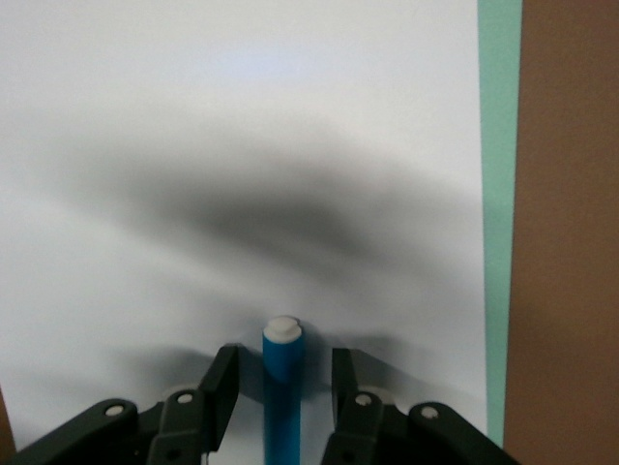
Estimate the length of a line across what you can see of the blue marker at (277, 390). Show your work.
True size ≈ 1.5 cm
Edge pixels: (263, 390), (302, 390)
Apparent size = 302 − 263 = 39 px
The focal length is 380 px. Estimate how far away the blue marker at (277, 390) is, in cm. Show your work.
Distance from the camera = focal length × true size ÷ apparent size = 380 × 1.5 ÷ 39 = 14.6 cm
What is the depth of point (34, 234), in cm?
15.1
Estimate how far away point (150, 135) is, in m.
0.14
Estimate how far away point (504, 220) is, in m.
0.15
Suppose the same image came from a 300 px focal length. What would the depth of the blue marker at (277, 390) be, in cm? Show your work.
Distance from the camera = focal length × true size ÷ apparent size = 300 × 1.5 ÷ 39 = 11.5 cm
